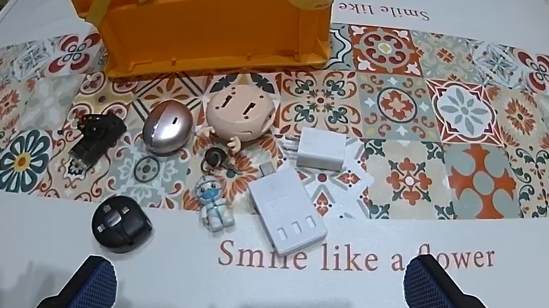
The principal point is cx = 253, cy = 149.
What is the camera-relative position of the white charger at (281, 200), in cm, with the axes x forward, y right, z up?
[32.2, 2.0, -3.7]
